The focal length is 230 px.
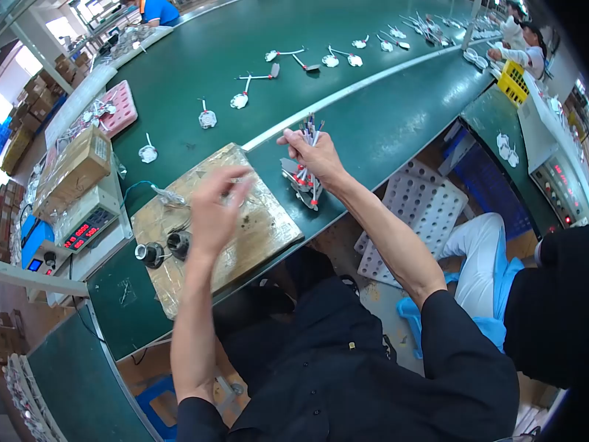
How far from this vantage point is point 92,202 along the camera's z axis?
0.360m

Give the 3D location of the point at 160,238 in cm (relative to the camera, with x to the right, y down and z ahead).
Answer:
(-29.7, 3.9, 44.2)

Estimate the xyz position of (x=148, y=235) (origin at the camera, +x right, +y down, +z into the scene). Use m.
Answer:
(-0.336, 0.034, 0.446)

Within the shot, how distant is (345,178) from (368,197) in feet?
0.163

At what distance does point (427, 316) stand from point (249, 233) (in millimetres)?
362

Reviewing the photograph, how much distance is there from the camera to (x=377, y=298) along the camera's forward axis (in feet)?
3.616

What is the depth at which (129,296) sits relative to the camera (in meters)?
0.420

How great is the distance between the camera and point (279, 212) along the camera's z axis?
1.468 feet

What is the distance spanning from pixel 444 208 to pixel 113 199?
1.211 meters

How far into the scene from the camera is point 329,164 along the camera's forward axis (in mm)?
364

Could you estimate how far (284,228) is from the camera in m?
0.437

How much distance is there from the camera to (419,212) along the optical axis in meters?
0.921

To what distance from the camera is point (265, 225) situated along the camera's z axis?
441 millimetres

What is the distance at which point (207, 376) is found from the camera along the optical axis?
0.295m

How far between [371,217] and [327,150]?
0.135 meters

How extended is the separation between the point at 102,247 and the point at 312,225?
0.542 meters

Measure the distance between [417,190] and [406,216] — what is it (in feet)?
0.430

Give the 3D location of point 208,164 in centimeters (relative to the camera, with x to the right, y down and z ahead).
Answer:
(-19.7, -13.2, 49.0)
